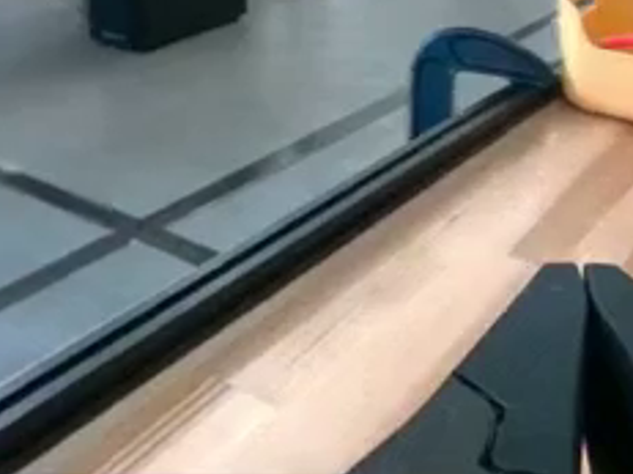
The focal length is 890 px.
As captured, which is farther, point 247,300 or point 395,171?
point 395,171

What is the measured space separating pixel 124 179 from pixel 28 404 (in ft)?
7.095

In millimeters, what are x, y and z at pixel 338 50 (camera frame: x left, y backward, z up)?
(-89, -3299, 689)

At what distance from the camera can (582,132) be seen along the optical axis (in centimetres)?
55.9

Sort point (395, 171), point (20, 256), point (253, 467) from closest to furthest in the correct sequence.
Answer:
point (253, 467) < point (395, 171) < point (20, 256)

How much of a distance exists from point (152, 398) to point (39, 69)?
3070mm

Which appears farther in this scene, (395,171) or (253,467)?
(395,171)

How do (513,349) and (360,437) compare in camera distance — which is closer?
(513,349)

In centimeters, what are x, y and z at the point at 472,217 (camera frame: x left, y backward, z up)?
(-8.3, -46.5, 1.0)

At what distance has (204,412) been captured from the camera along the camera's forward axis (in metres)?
0.346

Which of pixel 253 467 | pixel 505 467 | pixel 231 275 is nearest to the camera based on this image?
pixel 505 467

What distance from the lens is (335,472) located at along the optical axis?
0.314 m

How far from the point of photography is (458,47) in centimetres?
60.4

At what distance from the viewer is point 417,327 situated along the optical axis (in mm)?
384

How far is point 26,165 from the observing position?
2.552m

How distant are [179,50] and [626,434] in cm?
340.8

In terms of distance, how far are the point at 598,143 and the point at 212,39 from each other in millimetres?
3051

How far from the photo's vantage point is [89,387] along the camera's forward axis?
352 millimetres

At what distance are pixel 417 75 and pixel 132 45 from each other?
2871 mm

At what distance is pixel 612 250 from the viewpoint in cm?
43.0

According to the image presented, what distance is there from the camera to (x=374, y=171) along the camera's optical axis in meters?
0.481

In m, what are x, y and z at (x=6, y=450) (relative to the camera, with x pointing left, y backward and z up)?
(0.099, -0.331, -0.070)

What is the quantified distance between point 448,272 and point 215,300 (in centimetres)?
10.6
